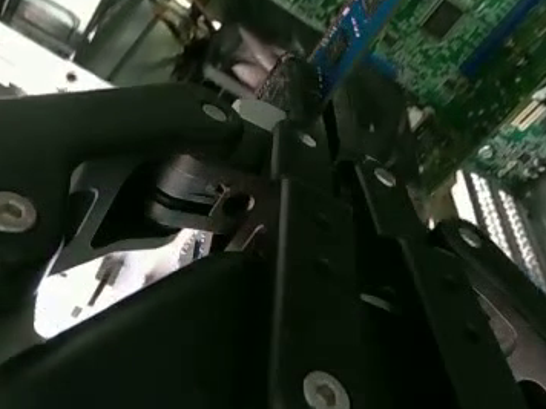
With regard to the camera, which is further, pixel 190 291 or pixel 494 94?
pixel 494 94

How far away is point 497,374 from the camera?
0.08 m

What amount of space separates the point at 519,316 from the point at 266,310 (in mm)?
55

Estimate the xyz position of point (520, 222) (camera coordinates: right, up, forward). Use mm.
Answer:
(142, -10, 353)

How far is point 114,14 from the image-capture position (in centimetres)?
23.1

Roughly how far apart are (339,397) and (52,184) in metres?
0.05

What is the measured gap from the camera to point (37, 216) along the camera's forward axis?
0.08m

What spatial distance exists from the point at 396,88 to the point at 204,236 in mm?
188

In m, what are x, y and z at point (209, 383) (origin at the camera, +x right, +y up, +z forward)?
(-0.007, -0.020, 0.071)

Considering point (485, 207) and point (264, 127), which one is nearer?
point (264, 127)

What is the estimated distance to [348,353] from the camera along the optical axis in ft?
0.25

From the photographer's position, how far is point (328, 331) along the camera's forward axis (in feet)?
0.25

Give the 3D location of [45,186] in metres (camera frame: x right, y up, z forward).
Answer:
(-0.030, 0.003, 0.081)

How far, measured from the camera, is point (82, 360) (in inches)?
2.60

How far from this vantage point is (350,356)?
0.07 m

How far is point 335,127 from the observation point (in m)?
0.14

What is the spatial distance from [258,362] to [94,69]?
176mm

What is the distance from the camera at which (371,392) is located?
7.2 centimetres

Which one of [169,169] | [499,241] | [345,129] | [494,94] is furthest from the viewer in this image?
[499,241]

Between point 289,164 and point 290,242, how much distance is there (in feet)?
0.09

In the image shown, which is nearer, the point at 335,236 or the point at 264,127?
the point at 335,236

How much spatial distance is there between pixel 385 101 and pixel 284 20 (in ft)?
0.20

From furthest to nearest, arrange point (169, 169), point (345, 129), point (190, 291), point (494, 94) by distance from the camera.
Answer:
point (494, 94) → point (345, 129) → point (169, 169) → point (190, 291)
